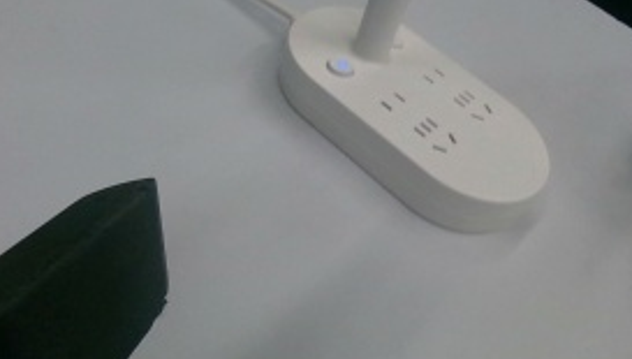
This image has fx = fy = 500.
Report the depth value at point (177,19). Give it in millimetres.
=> That's 331 mm.
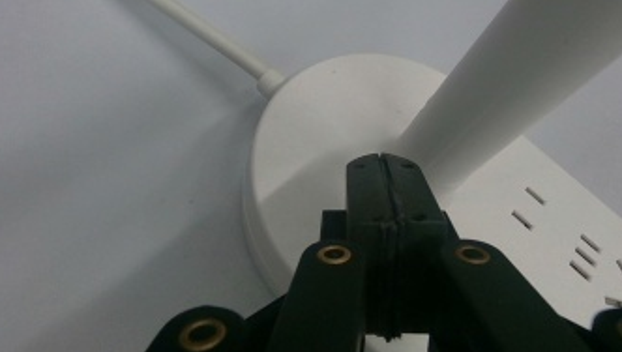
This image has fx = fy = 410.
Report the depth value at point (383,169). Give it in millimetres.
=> That's 92 mm.
